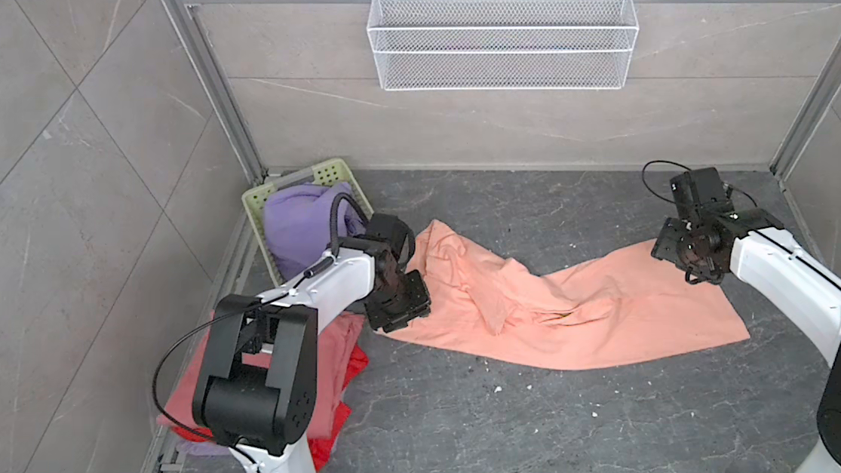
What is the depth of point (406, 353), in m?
0.951
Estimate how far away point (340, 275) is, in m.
0.629
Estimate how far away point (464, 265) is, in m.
1.048
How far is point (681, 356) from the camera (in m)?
0.952
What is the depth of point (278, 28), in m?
1.002
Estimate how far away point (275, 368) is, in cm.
49.8
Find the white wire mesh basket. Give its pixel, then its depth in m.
(422, 46), 0.953 m
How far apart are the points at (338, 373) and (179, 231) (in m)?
0.397
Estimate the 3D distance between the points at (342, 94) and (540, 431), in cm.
74.4
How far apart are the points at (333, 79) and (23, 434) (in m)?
0.718
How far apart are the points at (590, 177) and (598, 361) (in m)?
0.444
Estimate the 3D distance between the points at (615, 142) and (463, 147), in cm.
33.6
